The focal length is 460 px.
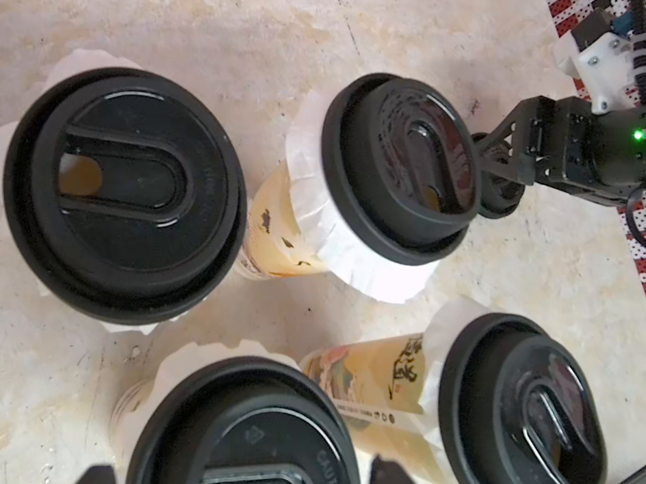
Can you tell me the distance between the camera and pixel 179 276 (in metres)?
0.152

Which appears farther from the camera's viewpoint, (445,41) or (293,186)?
(445,41)

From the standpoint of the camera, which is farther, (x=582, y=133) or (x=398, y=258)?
(x=582, y=133)

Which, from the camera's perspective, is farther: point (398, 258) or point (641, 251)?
point (641, 251)

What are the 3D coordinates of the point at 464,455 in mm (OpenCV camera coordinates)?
(58, 87, 219)

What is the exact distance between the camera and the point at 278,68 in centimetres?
42.2

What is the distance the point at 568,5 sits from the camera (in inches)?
29.14

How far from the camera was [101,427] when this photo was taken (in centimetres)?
28.8

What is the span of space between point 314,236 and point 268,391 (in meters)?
0.072

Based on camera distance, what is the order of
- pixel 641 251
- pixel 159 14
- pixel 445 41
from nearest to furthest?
pixel 159 14
pixel 445 41
pixel 641 251

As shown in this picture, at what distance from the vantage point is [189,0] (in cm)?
38.4

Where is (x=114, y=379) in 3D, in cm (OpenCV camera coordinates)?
(-14.3, 8.8, 29.8)

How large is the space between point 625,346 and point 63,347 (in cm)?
60.9

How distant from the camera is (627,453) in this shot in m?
0.573

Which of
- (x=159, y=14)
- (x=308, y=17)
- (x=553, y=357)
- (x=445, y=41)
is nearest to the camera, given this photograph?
(x=553, y=357)

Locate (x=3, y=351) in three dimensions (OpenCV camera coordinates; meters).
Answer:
(-0.203, 0.066, 0.264)

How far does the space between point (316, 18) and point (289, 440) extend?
1.323 feet

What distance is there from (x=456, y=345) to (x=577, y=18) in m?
0.679

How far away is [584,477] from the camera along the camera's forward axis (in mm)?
234

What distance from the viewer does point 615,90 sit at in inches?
16.92

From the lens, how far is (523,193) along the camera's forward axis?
1.767 ft

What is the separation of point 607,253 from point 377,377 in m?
0.474

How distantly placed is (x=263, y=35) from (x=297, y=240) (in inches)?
9.65
